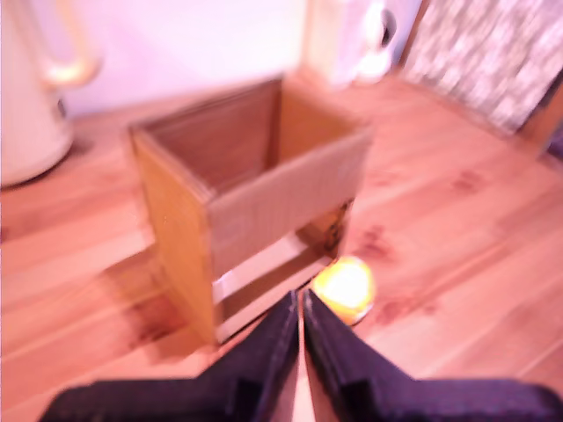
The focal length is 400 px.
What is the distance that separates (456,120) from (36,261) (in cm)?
63.3

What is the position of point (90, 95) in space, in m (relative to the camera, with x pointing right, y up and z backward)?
(-0.294, 0.181, -0.605)

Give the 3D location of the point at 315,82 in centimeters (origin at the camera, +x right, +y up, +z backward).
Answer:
(5.7, 24.3, -73.0)

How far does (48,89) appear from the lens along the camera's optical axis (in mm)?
462

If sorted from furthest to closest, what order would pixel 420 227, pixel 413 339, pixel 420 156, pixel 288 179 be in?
pixel 420 156 > pixel 420 227 > pixel 413 339 > pixel 288 179

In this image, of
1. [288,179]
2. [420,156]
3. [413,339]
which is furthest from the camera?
[420,156]

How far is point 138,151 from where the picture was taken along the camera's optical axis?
0.862 feet

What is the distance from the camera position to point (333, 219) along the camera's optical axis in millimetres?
368

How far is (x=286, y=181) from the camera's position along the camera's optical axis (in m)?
0.27

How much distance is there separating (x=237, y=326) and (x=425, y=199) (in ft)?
0.98

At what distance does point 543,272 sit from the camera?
431mm

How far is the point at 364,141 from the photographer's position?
300mm

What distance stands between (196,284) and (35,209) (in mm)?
258

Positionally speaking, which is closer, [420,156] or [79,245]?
[79,245]

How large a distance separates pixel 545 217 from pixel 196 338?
1.461ft

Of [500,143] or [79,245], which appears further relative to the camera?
[500,143]

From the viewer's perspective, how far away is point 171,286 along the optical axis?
33.7 cm

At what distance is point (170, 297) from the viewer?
0.36 metres

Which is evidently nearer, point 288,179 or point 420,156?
point 288,179

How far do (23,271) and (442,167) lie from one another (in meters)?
0.52

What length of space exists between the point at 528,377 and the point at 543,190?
0.30 metres

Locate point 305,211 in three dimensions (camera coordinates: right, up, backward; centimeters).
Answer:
(1.6, 0.2, -30.2)

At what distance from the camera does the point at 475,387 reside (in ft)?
0.18
